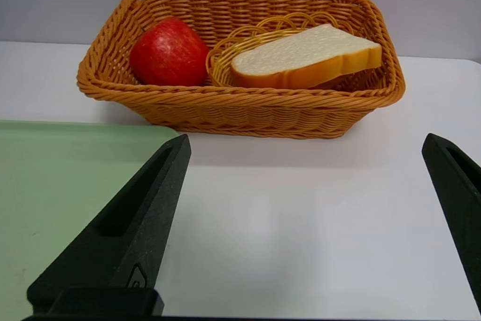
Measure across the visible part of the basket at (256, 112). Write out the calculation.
Physical span ≈ 29.4 cm
Edges: (86, 53), (400, 70)
Apparent span = √((400 − 86)² + (70 − 53)²) = 314 px
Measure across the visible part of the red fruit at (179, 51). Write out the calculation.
Physical span ≈ 7.4 cm
Edges: (131, 50), (207, 52)
Apparent span = √((207 − 131)² + (52 − 50)²) = 76 px
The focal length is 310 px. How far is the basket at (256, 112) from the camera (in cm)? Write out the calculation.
Depth = focal length × physical span ÷ apparent span = 310 × 29.4 ÷ 314 = 29.0 cm
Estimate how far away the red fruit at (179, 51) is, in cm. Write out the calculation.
Depth = focal length × physical span ÷ apparent span = 310 × 7.4 ÷ 76 = 30.2 cm
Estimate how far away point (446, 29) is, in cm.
42.6
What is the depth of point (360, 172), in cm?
32.9
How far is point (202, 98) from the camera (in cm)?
25.9
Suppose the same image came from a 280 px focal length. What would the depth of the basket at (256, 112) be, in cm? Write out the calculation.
Depth = focal length × physical span ÷ apparent span = 280 × 29.4 ÷ 314 = 26.2 cm
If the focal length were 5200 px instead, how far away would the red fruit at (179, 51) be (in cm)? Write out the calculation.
Depth = focal length × physical span ÷ apparent span = 5200 × 7.4 ÷ 76 = 506.3 cm
